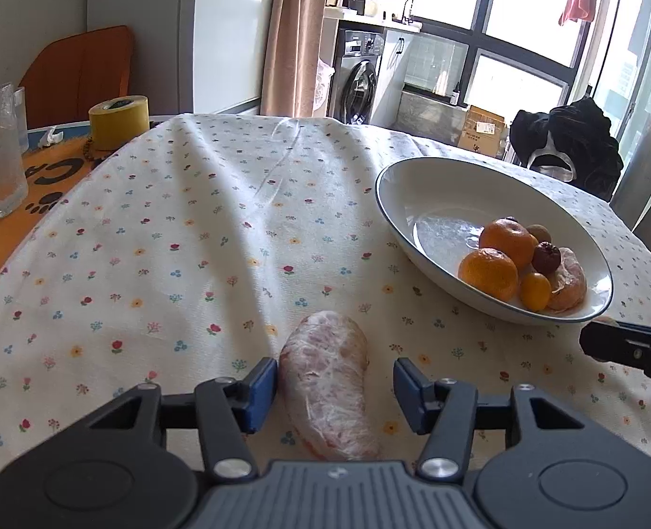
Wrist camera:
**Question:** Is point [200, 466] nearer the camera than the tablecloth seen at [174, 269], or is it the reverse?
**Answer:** Point [200, 466].

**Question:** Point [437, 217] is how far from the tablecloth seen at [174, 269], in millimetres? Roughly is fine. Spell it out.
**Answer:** Two hundred nine millimetres.

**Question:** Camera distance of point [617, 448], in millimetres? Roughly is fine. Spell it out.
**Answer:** Forty-eight millimetres.

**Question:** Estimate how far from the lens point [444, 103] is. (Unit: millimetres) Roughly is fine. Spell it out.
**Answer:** Two thousand four hundred sixty-seven millimetres.

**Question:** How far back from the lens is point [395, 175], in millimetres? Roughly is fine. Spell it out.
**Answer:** Two hundred eighty-one millimetres.

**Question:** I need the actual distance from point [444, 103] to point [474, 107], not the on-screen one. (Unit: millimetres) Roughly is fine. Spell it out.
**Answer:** Three hundred nineteen millimetres.

